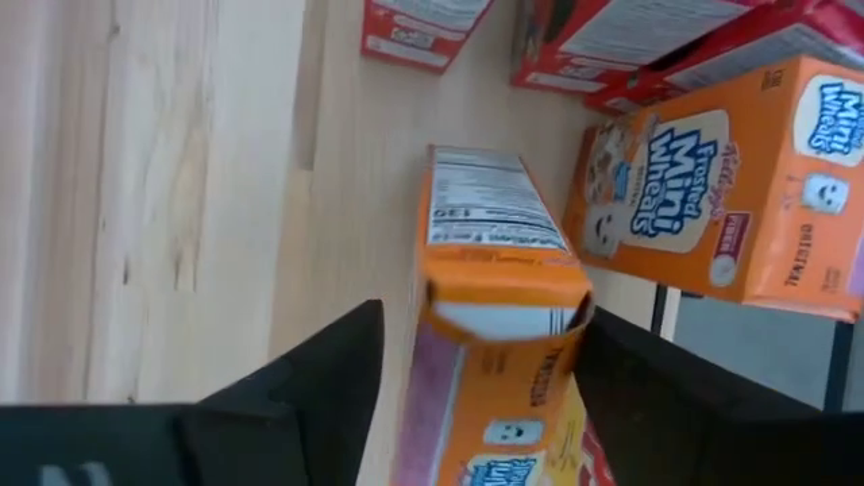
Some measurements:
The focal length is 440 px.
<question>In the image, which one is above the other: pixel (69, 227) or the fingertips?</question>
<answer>pixel (69, 227)</answer>
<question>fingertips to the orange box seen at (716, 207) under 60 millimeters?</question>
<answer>no</answer>
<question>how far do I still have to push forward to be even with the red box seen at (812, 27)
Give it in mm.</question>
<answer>approx. 41 millimeters</answer>
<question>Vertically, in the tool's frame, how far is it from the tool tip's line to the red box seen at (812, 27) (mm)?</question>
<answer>up: 70 millimeters</answer>
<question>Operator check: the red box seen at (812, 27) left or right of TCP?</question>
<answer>right</answer>
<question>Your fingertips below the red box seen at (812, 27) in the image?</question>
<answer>yes</answer>
